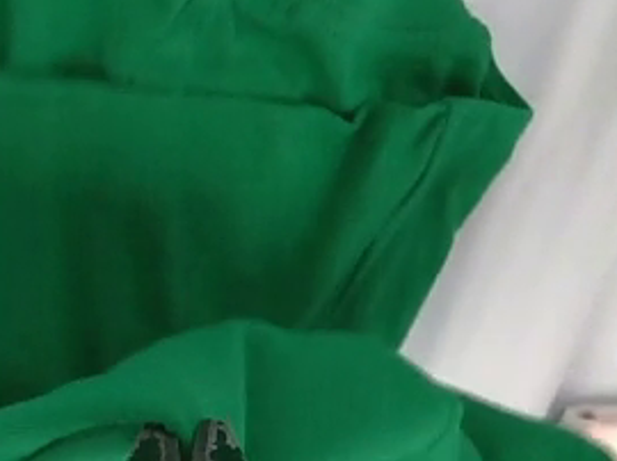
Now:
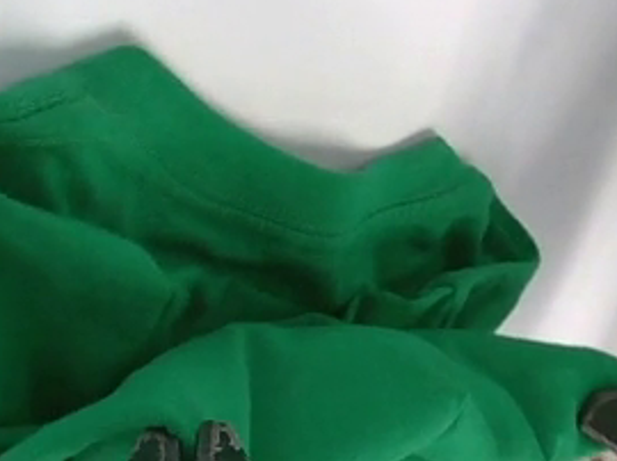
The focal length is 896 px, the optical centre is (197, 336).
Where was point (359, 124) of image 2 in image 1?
out of view
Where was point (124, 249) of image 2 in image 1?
out of view
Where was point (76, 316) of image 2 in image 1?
out of view
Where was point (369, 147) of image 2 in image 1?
out of view
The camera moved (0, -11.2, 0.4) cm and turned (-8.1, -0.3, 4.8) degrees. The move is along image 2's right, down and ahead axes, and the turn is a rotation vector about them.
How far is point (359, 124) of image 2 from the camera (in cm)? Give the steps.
Match in image 1: out of view, so can't triangulate
Depth by eye ≈ 24.8 cm
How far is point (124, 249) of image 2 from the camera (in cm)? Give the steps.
Match in image 1: out of view, so can't triangulate
Depth by eye ≈ 19.5 cm
